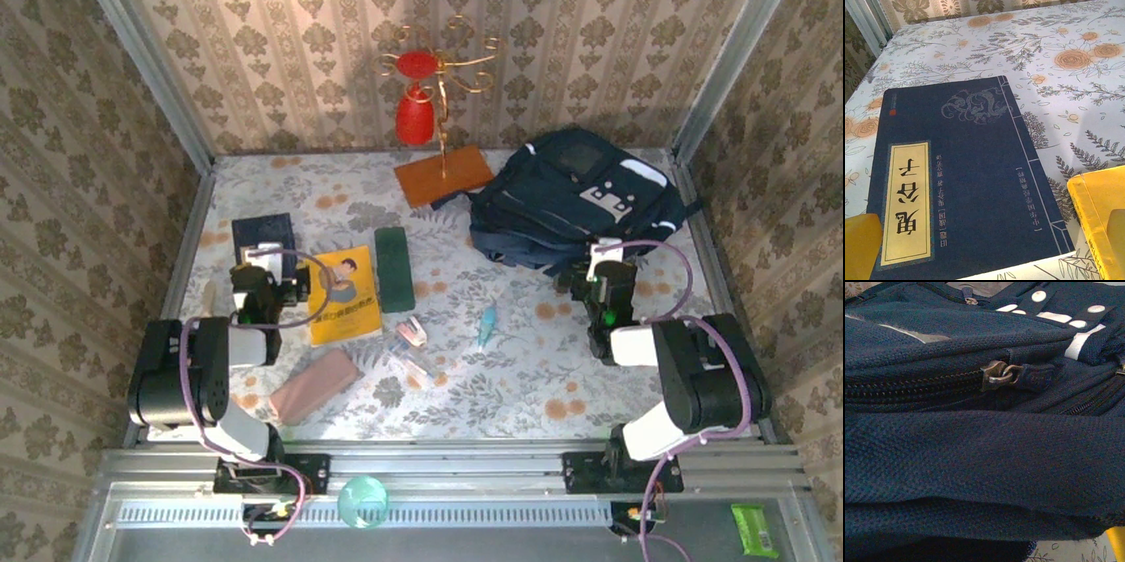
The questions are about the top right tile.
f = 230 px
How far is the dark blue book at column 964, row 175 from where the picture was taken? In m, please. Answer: ~0.174 meters
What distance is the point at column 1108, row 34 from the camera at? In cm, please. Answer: ~28.0 centimeters
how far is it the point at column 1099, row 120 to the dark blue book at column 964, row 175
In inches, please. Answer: ~5.0 inches
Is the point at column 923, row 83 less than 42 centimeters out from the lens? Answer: yes
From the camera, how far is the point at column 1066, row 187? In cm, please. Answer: ~16.5 centimeters
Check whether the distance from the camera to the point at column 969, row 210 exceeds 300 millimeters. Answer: no
